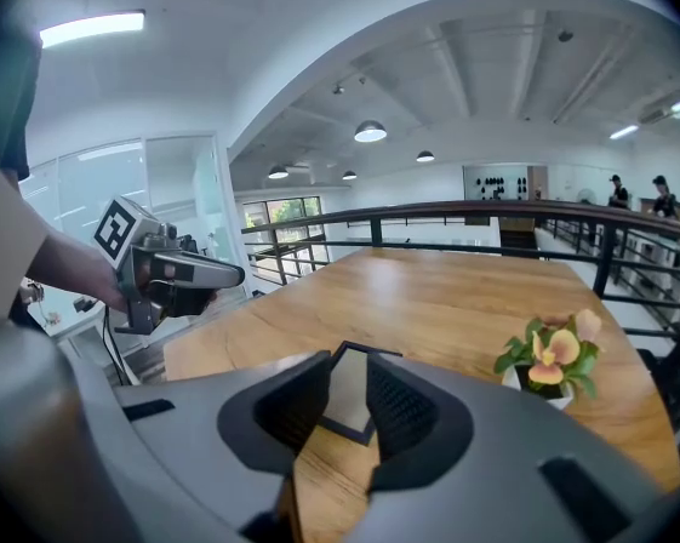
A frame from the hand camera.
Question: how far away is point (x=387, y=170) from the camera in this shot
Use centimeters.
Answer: Around 524.7cm.

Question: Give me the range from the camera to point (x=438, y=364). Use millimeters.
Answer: Around 257mm.

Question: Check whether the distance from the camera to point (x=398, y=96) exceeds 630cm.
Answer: no

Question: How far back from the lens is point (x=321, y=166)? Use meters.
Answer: 5.192m.

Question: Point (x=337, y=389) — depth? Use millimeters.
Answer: It's roughly 243mm from the lens.

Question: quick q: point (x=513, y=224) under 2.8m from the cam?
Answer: no

